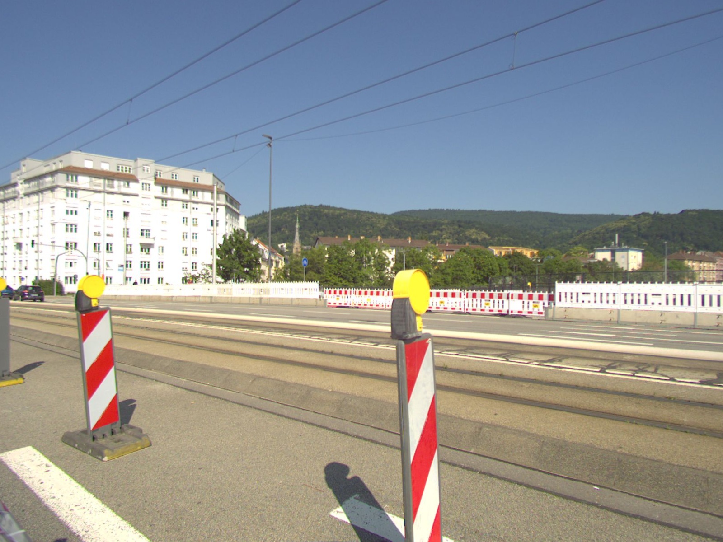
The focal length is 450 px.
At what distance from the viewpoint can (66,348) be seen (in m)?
8.92

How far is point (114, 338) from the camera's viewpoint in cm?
963

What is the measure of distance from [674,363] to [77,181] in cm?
8511

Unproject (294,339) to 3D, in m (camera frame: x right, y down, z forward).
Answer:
(-1.40, 1.39, 9.33)

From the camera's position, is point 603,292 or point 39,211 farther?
point 39,211

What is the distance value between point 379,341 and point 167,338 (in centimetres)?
453

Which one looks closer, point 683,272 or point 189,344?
point 189,344

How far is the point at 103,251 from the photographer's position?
246 ft

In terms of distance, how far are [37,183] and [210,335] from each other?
8584 cm

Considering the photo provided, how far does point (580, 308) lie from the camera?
1742 cm

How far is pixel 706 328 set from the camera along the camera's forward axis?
1514cm

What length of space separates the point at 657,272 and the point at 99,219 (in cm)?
7922

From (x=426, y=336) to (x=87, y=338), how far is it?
747cm

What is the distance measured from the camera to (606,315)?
1687cm

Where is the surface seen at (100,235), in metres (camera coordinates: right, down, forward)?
(-44.68, -5.82, 74.84)

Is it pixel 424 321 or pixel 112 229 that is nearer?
pixel 424 321

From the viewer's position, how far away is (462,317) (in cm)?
1970

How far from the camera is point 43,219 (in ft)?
240

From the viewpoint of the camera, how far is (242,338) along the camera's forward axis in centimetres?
967

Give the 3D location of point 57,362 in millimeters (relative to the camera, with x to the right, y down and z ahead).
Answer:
(-5224, 1539, 7472)

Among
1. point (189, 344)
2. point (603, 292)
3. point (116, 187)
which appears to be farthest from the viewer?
point (116, 187)

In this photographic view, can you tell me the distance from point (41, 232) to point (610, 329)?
86897 mm

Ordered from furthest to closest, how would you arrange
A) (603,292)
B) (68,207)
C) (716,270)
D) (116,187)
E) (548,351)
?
(116,187), (68,207), (716,270), (603,292), (548,351)
